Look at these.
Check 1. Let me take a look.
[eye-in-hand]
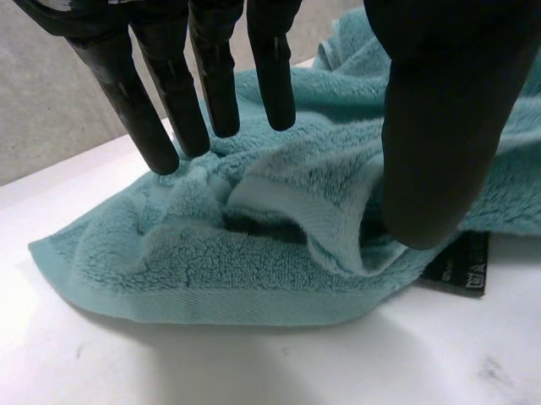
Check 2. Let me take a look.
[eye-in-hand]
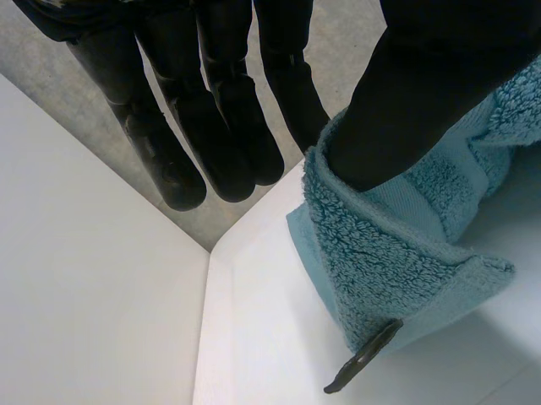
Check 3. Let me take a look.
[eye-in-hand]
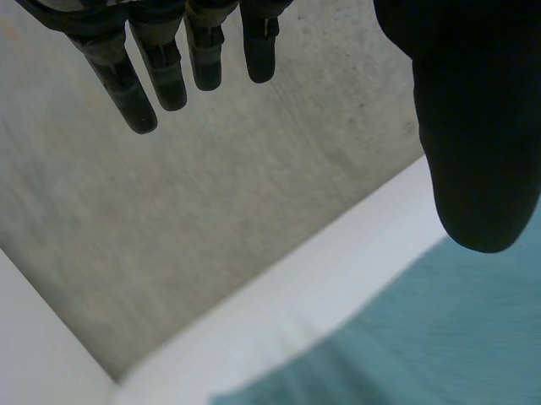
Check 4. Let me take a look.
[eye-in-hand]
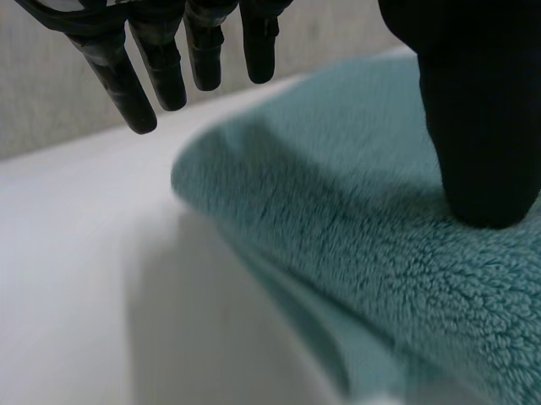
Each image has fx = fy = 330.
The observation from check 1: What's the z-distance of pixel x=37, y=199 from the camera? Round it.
48 cm
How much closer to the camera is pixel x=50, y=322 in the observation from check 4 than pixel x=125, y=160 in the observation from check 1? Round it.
27 cm
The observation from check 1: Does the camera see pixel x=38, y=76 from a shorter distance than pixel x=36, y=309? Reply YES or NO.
NO
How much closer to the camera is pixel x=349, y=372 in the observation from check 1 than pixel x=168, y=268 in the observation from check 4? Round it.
10 cm
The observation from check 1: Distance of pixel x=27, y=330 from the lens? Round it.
27 cm
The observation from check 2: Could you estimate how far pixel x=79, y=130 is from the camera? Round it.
61 cm
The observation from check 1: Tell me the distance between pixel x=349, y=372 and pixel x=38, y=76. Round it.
63 cm
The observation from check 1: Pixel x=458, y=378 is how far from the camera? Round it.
18 cm
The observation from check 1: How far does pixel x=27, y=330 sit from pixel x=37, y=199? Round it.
27 cm
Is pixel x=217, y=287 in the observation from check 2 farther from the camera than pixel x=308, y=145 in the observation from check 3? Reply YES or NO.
NO
